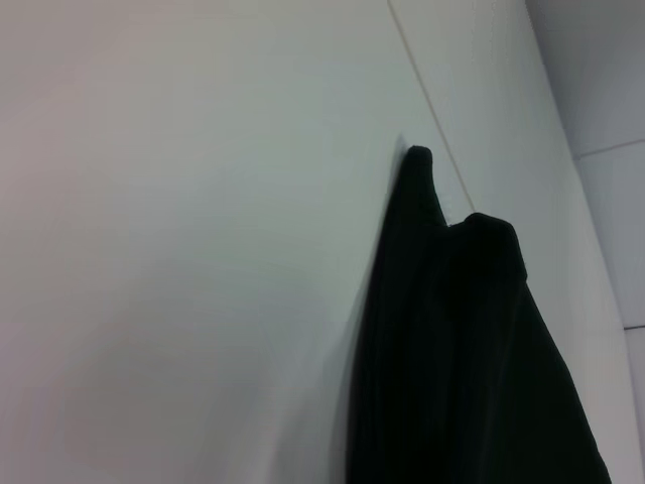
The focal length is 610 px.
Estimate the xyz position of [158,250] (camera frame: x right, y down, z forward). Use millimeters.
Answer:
(-36, 1, 142)

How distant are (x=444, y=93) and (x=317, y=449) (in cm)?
27.4

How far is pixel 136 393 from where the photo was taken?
12.8 centimetres

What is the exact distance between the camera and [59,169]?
0.122 meters

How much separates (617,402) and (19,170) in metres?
0.937

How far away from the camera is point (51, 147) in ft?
0.399

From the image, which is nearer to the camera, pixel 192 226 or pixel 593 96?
pixel 192 226

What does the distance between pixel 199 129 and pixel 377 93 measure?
146mm

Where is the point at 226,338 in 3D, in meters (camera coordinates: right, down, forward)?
(-0.023, 0.024, 0.157)

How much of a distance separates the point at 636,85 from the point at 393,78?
0.768 m

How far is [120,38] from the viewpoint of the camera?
0.475 ft

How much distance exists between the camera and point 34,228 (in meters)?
0.115

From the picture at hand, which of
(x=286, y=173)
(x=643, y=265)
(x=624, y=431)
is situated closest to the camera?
(x=286, y=173)

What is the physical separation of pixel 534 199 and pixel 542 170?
10.0 centimetres

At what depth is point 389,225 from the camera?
10.64 inches

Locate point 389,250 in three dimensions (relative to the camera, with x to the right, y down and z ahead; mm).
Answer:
(32, 2, 262)

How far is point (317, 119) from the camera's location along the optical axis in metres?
0.229

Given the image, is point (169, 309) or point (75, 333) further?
point (169, 309)

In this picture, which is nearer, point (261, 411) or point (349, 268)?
point (261, 411)

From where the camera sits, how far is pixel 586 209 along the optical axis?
3.340 feet

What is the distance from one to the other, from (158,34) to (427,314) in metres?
0.167

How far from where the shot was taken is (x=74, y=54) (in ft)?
0.431

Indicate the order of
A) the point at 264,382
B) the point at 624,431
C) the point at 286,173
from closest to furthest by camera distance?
1. the point at 264,382
2. the point at 286,173
3. the point at 624,431
